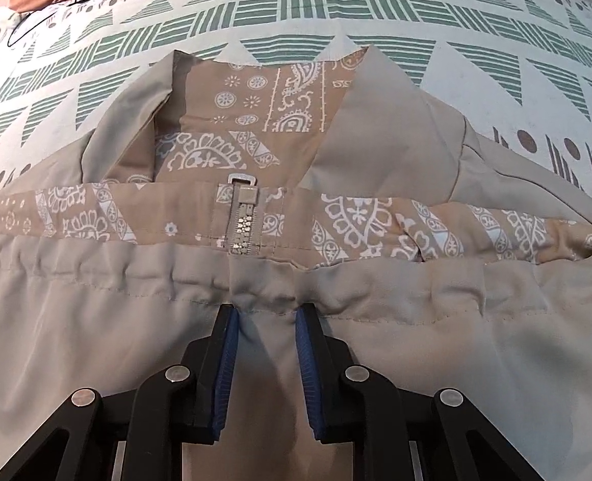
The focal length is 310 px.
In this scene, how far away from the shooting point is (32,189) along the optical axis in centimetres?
14.0

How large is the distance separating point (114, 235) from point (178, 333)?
2.07 inches

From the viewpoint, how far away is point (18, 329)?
11.0cm

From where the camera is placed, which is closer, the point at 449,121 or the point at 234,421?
the point at 234,421

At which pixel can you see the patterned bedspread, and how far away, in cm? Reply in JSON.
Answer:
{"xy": [312, 5], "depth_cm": 20.5}

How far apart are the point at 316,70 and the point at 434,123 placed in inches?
3.05

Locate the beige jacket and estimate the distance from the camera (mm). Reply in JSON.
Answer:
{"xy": [415, 347], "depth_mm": 101}

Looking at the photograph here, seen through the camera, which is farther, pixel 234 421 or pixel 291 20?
pixel 291 20

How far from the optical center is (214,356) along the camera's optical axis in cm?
8.3

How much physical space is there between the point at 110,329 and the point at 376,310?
0.338ft

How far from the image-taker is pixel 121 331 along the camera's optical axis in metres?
0.107

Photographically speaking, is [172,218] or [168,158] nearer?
[172,218]

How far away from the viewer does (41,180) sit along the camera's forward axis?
14.2 cm

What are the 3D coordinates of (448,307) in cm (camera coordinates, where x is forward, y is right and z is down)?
(10.2, 5.5, 2.4)

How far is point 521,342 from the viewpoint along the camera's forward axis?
0.315 feet

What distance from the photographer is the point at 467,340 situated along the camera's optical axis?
0.097 metres

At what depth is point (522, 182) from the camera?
0.124 meters

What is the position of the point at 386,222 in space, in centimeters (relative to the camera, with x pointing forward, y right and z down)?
(11.3, 3.3, -0.6)

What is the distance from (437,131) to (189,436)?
14.2 cm
